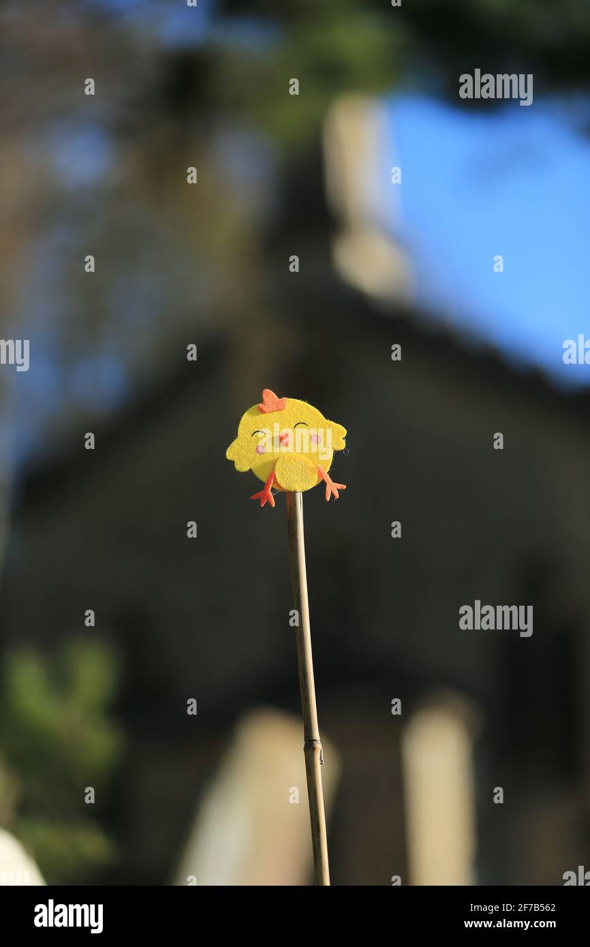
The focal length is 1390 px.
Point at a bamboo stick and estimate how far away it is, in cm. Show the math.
Pixel: (306, 687)
Endpoints: (291, 492), (323, 883)
Size in pixels = √((323 − 291)² + (883 − 492)²) = 392 px
True size ≈ 14.2 cm
Distance = focal length × true size / size in pixels = 1390 × 14.2 / 392 = 50.4 cm
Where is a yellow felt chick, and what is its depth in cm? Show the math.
Pixel: (287, 446)
Endpoints: (238, 428), (345, 487)
Size in pixels = √((345 − 238)² + (487 − 428)²) = 122 px
True size ≈ 4.6 cm
Distance = focal length × true size / size in pixels = 1390 × 4.6 / 122 = 52.4 cm
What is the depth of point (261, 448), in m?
0.524
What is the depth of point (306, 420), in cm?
52.8
